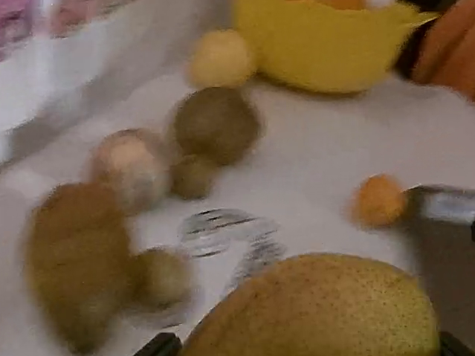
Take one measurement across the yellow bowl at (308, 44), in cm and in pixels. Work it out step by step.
Real size ≈ 16.9 cm
Opposite edges: (234, 11), (396, 58)
Apparent size = √((396 - 234)² + (58 - 11)²) = 169 px
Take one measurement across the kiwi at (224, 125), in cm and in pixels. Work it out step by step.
Real size ≈ 5.9 cm
Opposite edges: (178, 109), (258, 138)
Apparent size = √((258 - 178)² + (138 - 109)²) = 85 px
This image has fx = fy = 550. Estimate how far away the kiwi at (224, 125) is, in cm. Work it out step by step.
Depth = focal length × real size / apparent size = 550 × 5.9 / 85 = 38.2 cm
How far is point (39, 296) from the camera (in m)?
0.207
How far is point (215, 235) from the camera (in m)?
0.318
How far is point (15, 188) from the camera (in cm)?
29.6
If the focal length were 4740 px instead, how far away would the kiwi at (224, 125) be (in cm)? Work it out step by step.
Depth = focal length × real size / apparent size = 4740 × 5.9 / 85 = 329.0 cm
